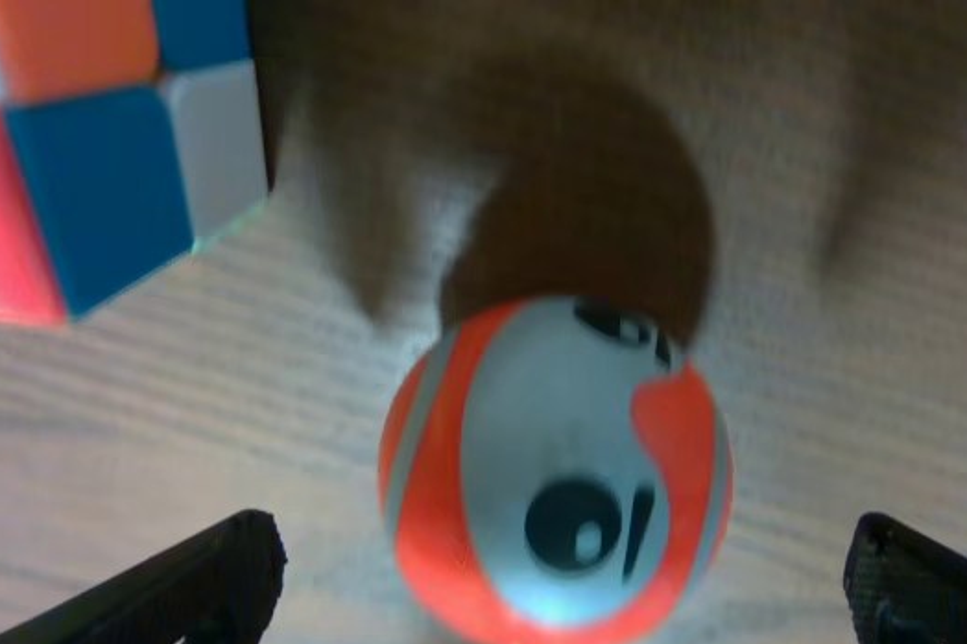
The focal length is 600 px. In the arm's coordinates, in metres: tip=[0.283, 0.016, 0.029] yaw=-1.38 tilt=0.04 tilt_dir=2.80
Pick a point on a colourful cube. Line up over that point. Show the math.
Colourful cube: pixel (113, 172)
Where the gripper would land: (548, 544)
Offset right in the picture ≈ -0.052 m
Offset up in the picture ≈ 0.058 m
Picture right, in the arm's axes = (cos(yaw), sin(yaw)) = (cos(-1.38), sin(-1.38)) = (0.190, -0.982)
Picture up, in the arm's axes = (-sin(yaw), cos(yaw)) = (0.982, 0.190)
Move = offset right × picture right + offset up × picture up = -0.052 × (0.190, -0.982) + 0.058 × (0.982, 0.190) = (0.047, 0.062) m
Goal = tip + move = (0.283, 0.016) + (0.047, 0.062) = (0.330, 0.078) m
Length of the move = √(0.047² + 0.062²) = 0.078 m
Lined up to begin with (within 0.02 m)? 0.078 ≥ 0.02, so no
